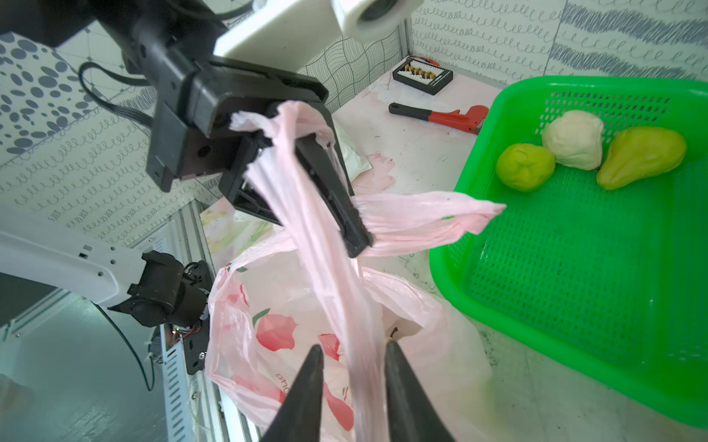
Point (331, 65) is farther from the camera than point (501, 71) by 111 millimetres.
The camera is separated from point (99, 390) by 446 millimetres.
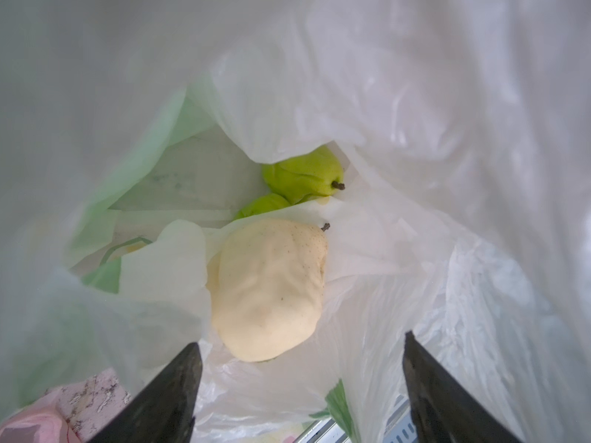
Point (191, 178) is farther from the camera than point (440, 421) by 166 millimetres.
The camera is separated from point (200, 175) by 240 millimetres.
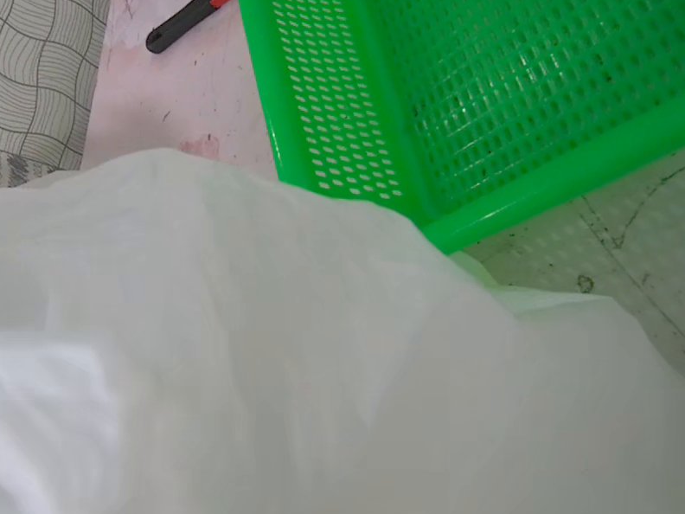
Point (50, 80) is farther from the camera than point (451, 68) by 307 millimetres.
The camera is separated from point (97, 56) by 744 millimetres.
